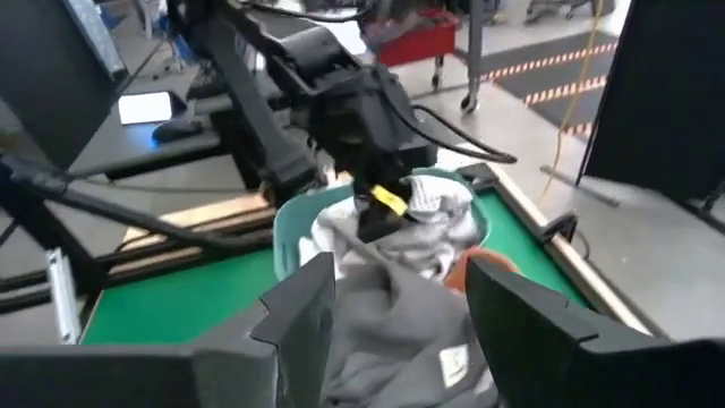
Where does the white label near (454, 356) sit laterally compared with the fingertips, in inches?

2.6 in to the right.

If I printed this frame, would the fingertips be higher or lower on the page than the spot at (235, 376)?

Higher.

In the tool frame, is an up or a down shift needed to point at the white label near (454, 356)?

Down.

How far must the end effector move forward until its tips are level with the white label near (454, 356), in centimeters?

15.4 cm.

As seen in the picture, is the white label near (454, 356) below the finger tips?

Yes.

